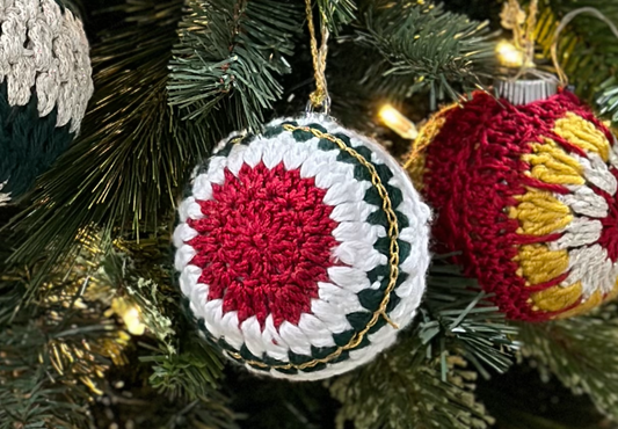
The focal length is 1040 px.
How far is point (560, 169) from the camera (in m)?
0.316
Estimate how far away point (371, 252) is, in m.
0.291
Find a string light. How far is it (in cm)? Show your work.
Position in the image: (398, 122)
Opposite edges: (380, 108), (415, 137)
Apparent size = √((415 − 380)² + (137 − 108)²) = 45 px
Actual size ≈ 1.6 cm
Distance = focal length × actual size ÷ apparent size = 1040 × 1.6 ÷ 45 = 37.0 cm
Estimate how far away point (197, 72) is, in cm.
28.6
